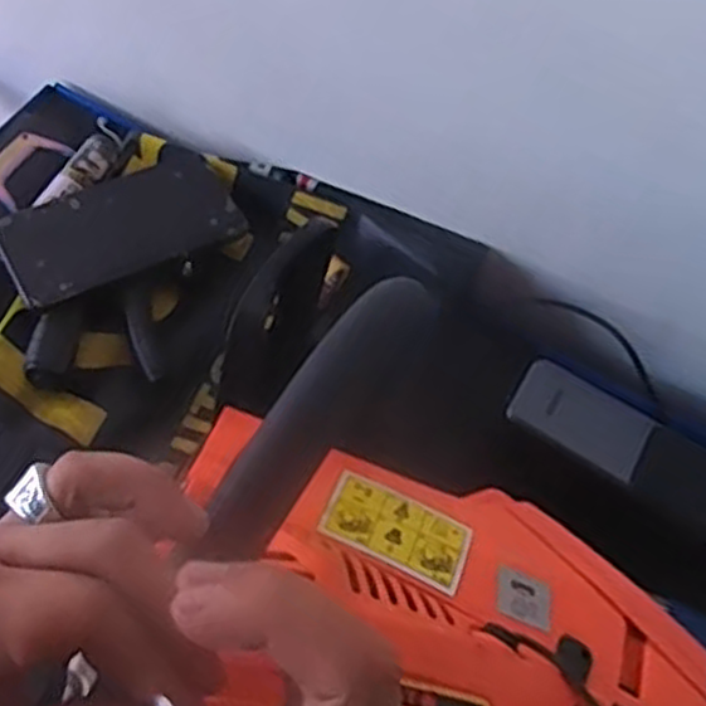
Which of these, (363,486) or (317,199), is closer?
(363,486)

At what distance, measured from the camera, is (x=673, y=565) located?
0.576 meters

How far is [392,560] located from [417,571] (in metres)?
0.011

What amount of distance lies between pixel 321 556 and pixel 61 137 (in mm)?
419

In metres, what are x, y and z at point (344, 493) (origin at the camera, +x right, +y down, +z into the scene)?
(-0.007, 0.061, 0.421)

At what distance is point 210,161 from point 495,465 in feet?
0.920

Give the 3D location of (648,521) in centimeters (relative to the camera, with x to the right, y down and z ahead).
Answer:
(15.9, 9.2, 57.6)

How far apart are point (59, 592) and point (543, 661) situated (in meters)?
0.196

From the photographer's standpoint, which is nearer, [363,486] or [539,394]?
[363,486]

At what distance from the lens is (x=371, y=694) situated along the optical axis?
8.99 inches

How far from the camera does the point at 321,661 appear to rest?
8.89 inches

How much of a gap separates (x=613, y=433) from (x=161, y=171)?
33.4 centimetres

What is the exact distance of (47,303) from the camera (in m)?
0.555

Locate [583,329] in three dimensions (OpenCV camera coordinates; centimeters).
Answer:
(14.0, -1.8, 63.0)

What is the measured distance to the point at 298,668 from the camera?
0.742 feet

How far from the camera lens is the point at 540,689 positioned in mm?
370

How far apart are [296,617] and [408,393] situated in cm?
36.9

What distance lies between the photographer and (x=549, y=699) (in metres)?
0.372

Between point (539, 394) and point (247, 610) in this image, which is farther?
point (539, 394)

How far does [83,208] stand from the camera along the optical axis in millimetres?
590

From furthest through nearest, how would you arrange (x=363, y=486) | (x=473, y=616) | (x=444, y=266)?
1. (x=444, y=266)
2. (x=363, y=486)
3. (x=473, y=616)

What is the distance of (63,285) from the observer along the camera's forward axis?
562 millimetres

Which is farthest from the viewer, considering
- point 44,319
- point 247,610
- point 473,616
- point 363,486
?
point 44,319
